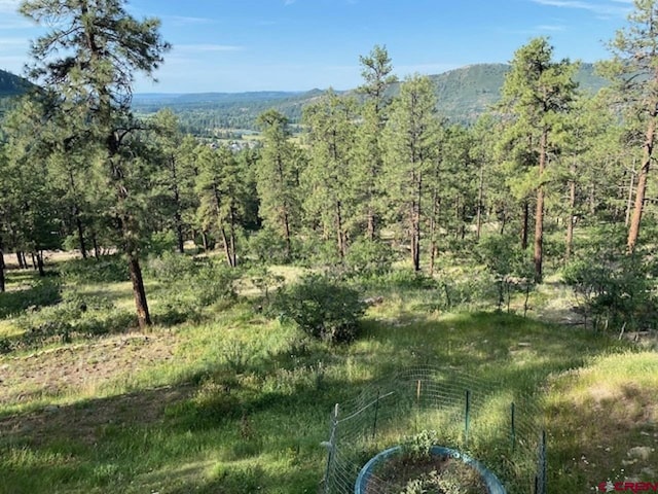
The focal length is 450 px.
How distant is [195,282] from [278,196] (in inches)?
771

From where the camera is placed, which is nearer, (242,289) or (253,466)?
(253,466)

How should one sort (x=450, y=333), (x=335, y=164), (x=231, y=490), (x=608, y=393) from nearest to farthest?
1. (x=231, y=490)
2. (x=608, y=393)
3. (x=450, y=333)
4. (x=335, y=164)

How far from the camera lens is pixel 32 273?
40.1 meters

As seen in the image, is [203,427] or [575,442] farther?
[203,427]

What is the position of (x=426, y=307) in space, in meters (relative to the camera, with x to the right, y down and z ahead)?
(3.49, 2.16, 16.31)

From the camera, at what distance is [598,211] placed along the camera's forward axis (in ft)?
161

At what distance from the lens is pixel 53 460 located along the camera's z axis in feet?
22.3

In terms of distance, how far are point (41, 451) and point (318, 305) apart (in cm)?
745

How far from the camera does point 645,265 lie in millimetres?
16781

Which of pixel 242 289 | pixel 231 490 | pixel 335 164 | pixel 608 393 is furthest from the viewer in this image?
pixel 335 164

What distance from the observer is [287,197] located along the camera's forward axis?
3884cm

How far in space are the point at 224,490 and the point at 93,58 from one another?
12.5 meters

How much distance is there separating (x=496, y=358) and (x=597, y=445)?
17.7 feet

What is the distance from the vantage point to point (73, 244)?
135ft

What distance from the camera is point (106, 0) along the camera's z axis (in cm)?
1284

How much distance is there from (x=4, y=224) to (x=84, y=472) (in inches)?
1390

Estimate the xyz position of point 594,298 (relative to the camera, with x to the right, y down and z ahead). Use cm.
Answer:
(776, 152, 1325)

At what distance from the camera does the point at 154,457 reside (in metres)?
6.86

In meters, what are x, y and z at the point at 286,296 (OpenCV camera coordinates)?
(-1.29, 1.51, 13.77)

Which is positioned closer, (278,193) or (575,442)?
(575,442)

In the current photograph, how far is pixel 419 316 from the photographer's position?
50.0ft

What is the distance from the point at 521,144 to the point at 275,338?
14498mm
